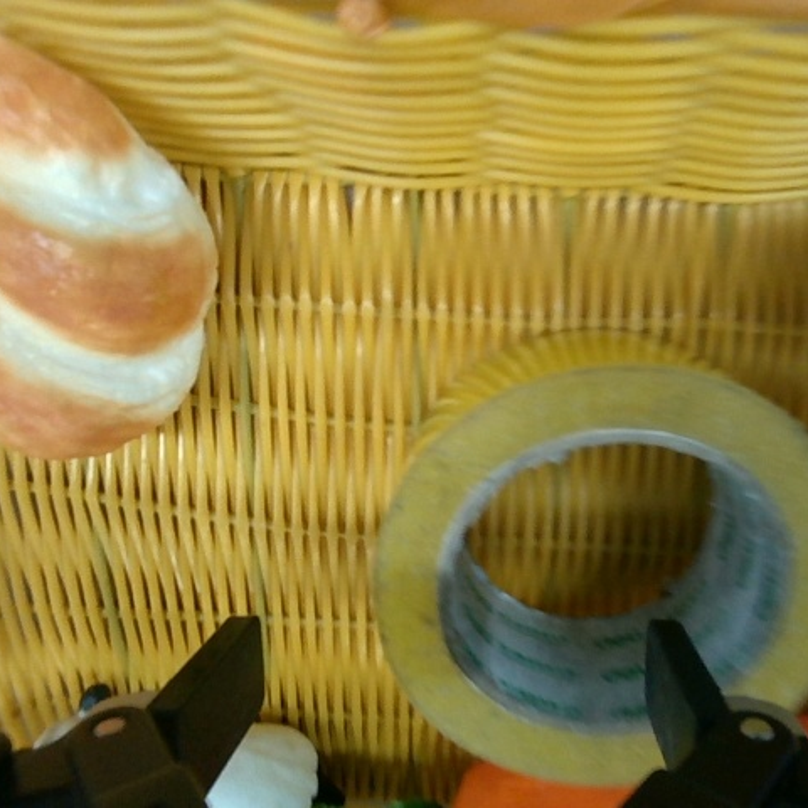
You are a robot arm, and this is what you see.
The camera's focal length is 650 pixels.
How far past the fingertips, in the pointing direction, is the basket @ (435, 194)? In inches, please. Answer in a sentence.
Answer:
Along the gripper's pointing direction, the basket @ (435, 194) lies ahead of the fingertips by 0.8 in.
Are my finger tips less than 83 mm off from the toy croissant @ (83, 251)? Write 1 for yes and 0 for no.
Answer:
0
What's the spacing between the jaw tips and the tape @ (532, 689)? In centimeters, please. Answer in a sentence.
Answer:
The distance separating the tape @ (532, 689) from the fingertips is 2.6 cm.
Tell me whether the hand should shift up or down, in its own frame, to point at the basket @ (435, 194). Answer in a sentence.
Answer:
In the tool frame, the vertical direction toward the basket @ (435, 194) is up.
